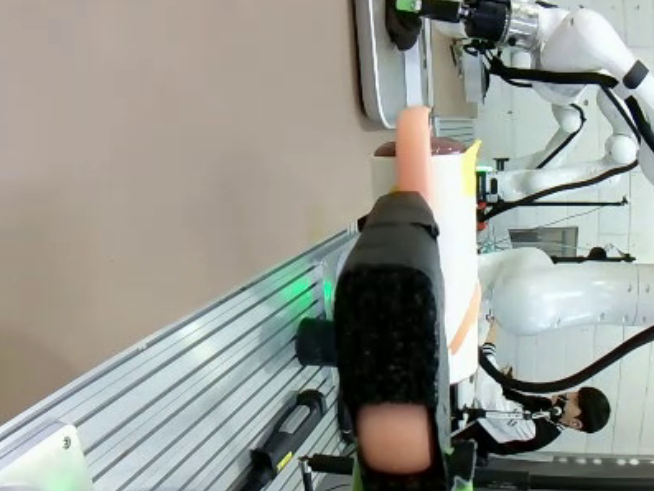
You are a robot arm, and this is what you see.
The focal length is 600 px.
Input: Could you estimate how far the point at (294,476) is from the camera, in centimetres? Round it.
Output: 90 cm.
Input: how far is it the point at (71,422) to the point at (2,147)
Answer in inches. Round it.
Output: 12 in.
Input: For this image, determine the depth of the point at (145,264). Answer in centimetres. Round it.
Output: 39 cm.
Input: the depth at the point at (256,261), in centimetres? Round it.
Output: 53 cm.
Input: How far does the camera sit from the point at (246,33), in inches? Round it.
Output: 20 in.
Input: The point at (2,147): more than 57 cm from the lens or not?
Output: No.
